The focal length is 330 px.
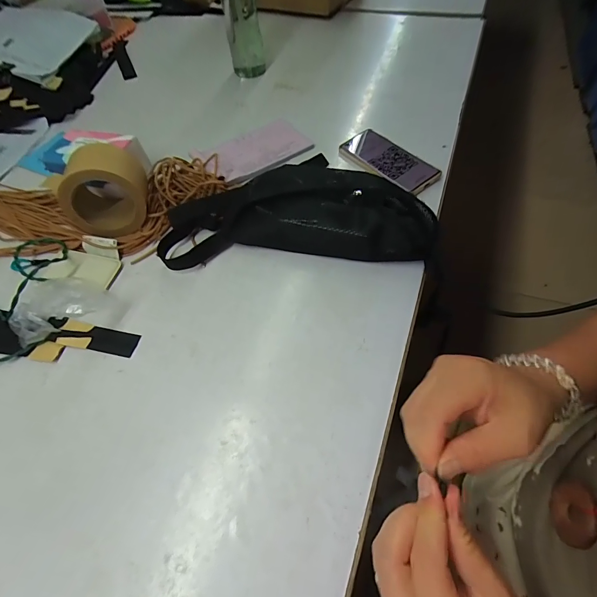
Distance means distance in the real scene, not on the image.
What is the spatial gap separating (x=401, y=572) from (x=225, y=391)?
24.0 centimetres

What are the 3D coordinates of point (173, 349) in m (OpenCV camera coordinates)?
(-0.152, 0.062, 0.407)

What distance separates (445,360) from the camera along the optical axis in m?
0.245

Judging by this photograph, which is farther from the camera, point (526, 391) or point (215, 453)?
point (215, 453)

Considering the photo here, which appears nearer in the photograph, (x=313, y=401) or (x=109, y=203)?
(x=313, y=401)

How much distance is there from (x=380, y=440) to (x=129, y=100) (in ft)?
2.788

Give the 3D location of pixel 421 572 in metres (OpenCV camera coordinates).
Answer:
(0.066, 0.147, 0.179)

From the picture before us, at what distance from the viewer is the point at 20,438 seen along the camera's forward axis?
1.185ft

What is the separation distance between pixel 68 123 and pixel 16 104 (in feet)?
0.342

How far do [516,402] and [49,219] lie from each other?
64.2 centimetres

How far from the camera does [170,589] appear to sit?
11.21 inches

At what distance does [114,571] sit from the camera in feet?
0.958

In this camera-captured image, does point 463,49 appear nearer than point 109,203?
No

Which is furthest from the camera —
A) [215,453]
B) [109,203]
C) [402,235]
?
[109,203]

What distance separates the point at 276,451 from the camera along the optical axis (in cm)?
33.7

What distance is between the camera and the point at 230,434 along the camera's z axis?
34.7cm

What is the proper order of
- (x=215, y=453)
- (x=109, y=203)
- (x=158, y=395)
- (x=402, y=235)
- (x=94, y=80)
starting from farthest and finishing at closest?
(x=94, y=80)
(x=109, y=203)
(x=402, y=235)
(x=158, y=395)
(x=215, y=453)

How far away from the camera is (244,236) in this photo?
463mm

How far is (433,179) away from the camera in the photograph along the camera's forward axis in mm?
518

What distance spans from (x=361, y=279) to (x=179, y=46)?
1021mm

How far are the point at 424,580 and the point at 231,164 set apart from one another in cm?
56.9

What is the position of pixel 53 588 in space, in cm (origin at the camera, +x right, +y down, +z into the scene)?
(-21.2, 25.0, 28.9)

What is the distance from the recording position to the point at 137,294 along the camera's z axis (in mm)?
446
